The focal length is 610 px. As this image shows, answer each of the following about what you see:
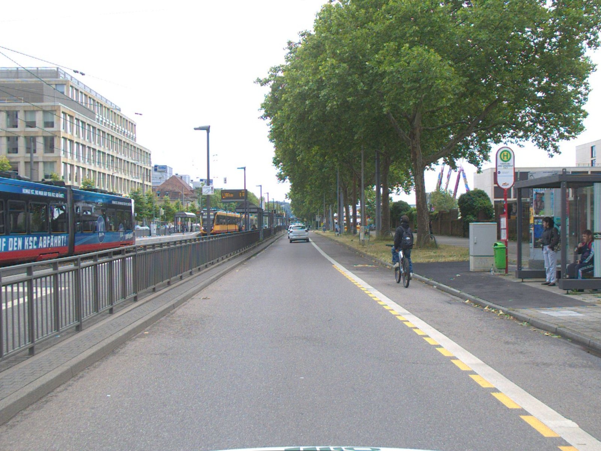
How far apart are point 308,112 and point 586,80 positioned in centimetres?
1622

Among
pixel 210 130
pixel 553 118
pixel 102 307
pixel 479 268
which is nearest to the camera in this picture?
pixel 102 307

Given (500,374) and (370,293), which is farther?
(370,293)

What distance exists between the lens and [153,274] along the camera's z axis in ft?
39.6

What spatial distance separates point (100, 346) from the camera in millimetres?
7255

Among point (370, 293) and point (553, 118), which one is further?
point (553, 118)

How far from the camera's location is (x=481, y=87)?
2712cm

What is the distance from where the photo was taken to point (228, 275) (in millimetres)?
19148

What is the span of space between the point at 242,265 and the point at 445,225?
4218 cm

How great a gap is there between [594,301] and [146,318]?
8.53 meters

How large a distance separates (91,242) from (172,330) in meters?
24.3

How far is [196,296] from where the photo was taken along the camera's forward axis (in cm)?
1326

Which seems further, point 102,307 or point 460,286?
point 460,286

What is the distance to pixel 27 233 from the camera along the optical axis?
79.1 feet

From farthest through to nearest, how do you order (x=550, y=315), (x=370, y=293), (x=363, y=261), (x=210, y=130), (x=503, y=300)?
(x=363, y=261), (x=210, y=130), (x=370, y=293), (x=503, y=300), (x=550, y=315)

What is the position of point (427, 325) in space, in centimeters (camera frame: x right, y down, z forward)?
(205, 154, 976)

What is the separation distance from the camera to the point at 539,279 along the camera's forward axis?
590 inches

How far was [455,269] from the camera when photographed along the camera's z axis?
2014 cm

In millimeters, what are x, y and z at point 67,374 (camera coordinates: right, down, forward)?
(-2290, 1395, 5960)

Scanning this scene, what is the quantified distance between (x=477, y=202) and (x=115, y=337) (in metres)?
46.9

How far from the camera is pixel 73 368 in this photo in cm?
615

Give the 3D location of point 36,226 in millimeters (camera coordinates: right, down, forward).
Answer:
(-10980, 47, 25258)

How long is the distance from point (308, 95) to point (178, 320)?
19.3 m
